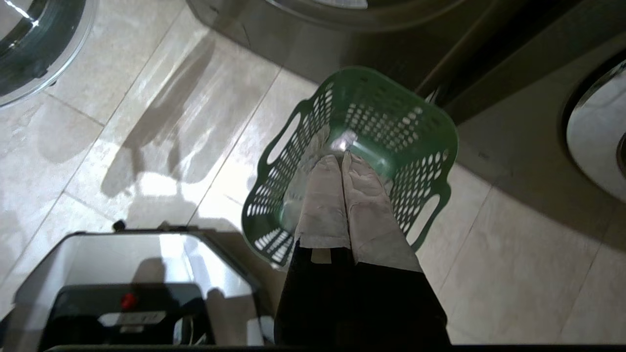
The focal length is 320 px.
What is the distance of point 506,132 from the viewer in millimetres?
595

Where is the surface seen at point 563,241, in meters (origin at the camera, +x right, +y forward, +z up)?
(0.679, 0.846, -0.178)

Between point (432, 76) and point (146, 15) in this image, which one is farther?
point (146, 15)

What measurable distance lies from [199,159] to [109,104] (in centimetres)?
29.3

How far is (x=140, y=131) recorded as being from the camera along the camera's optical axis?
2.788ft

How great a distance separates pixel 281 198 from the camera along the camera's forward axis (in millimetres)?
781

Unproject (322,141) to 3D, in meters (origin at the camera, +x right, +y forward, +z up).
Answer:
(0.021, 0.785, 0.086)

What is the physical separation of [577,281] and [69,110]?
1452 millimetres

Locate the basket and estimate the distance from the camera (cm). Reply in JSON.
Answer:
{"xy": [391, 112], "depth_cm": 64.9}

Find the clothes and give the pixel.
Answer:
(303, 181)

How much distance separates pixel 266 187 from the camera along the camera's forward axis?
609mm

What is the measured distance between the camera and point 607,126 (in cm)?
41.4

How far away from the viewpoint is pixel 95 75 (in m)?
0.862

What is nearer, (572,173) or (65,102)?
(572,173)

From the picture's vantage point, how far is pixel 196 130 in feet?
2.804

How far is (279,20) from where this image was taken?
0.638m

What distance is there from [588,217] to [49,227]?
1332 millimetres

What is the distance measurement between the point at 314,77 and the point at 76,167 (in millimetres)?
681
